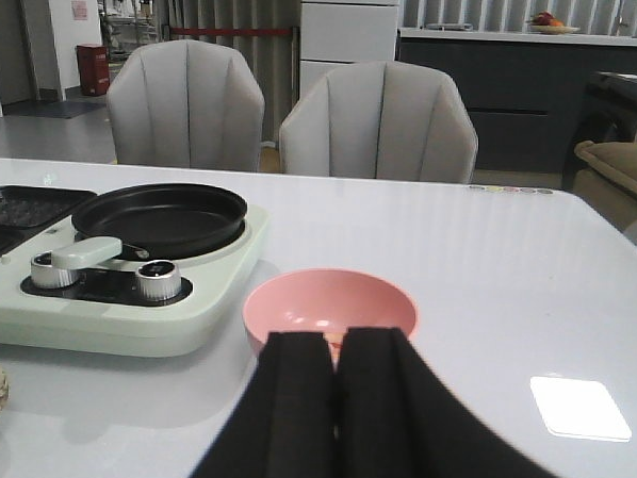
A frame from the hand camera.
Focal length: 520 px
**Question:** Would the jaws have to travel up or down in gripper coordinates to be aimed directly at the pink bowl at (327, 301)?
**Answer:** down

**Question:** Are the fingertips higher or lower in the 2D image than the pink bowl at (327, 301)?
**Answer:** lower

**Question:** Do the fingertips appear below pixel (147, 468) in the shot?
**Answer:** nope

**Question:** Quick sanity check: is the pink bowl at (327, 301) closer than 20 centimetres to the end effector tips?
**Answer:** nope

